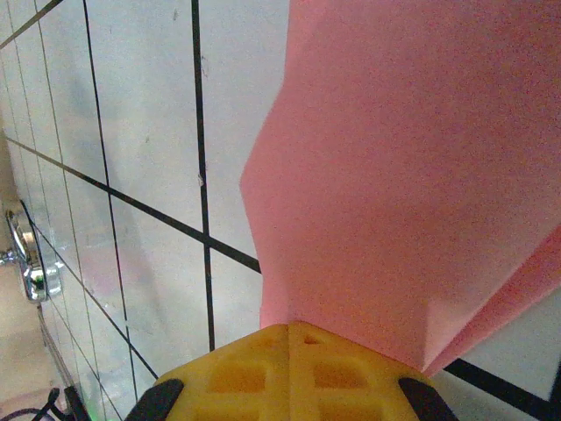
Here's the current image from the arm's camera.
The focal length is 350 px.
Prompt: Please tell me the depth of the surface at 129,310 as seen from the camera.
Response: 20.5 cm

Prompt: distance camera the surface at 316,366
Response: 6.9 cm

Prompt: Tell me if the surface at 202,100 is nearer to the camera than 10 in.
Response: yes

